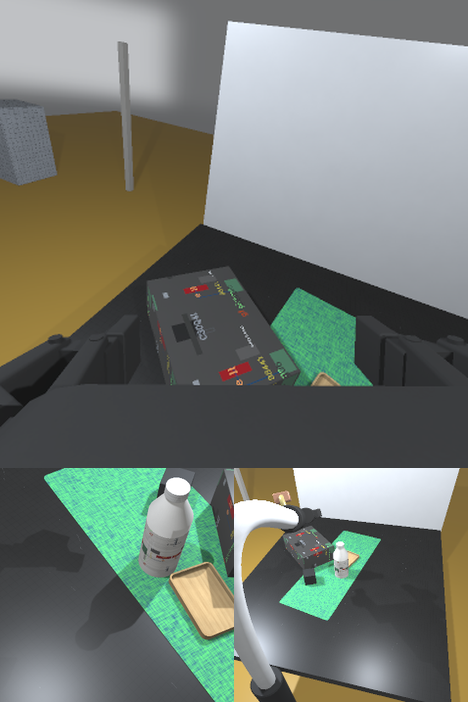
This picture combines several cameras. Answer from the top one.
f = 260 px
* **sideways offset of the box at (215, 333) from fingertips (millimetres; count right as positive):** -24
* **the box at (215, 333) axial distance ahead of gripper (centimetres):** 23.4
